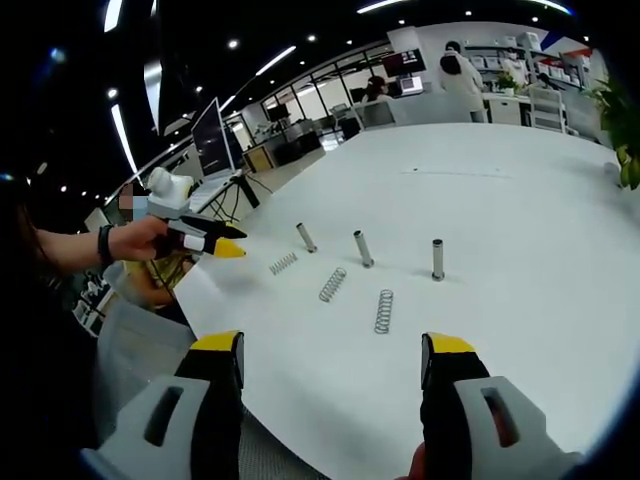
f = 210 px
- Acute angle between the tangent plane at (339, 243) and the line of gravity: 90°
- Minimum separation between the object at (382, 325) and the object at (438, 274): 55 mm
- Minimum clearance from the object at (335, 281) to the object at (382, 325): 65 mm
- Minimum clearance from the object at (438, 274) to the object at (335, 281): 125 mm
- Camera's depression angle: 33°
